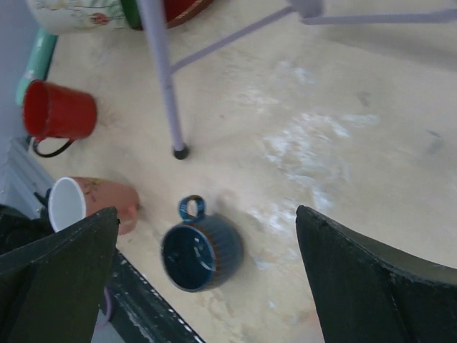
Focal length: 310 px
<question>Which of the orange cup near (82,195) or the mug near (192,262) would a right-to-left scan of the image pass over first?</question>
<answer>the mug</answer>
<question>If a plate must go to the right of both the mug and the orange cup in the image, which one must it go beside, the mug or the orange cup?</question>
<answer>the mug</answer>
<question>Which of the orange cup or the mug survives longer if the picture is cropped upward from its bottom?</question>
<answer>the orange cup</answer>
